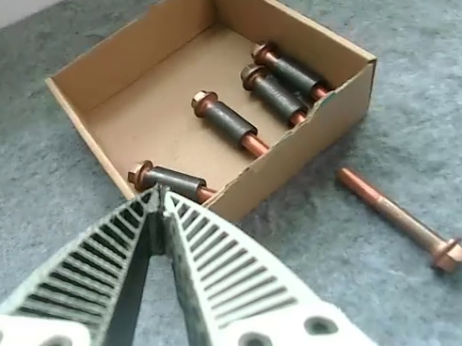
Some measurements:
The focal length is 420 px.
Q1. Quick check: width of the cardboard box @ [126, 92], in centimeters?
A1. I'd put it at 15.2 cm.

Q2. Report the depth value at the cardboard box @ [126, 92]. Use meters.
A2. It's about 0.338 m away.

